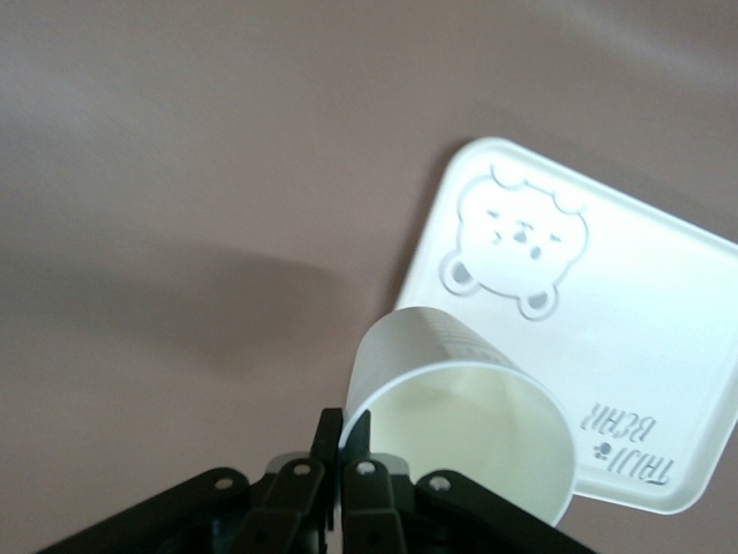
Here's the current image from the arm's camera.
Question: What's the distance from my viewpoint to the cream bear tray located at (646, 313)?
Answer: Its depth is about 33.6 cm.

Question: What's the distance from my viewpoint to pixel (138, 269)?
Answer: Its depth is about 26.4 cm.

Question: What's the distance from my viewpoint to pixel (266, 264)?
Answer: Its depth is about 27.8 cm.

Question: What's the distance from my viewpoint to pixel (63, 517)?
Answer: Its depth is about 28.1 cm.

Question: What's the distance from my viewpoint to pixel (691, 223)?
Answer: Its depth is about 33.3 cm.

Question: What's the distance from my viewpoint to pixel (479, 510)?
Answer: Its depth is about 10.0 cm.

